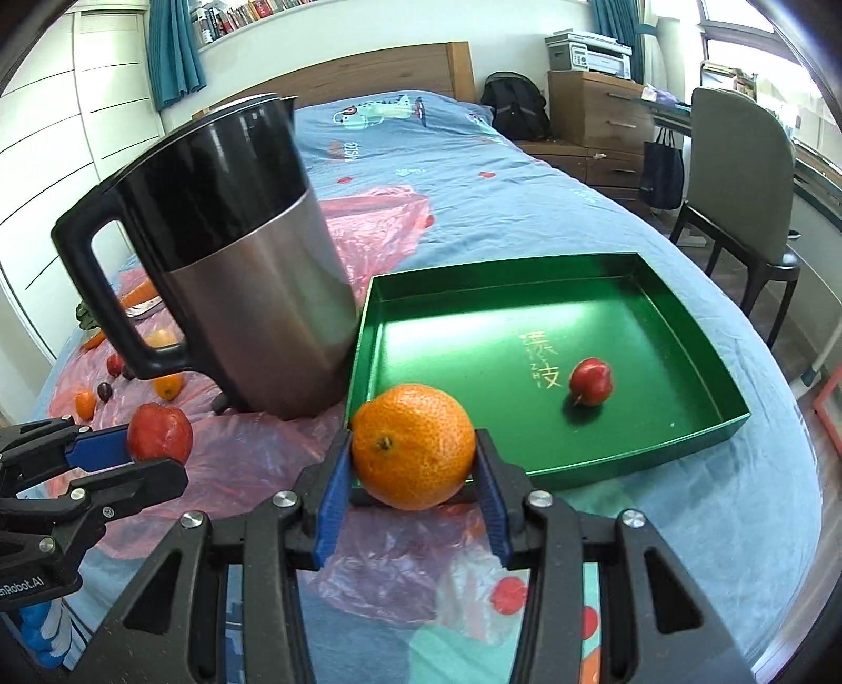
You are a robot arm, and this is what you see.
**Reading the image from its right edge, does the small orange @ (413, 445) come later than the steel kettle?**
no

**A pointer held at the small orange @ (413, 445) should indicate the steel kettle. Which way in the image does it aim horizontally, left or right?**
left

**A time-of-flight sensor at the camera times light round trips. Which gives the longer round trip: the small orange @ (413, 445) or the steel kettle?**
the steel kettle

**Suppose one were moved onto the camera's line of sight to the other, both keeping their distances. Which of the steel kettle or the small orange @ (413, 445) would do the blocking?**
the small orange

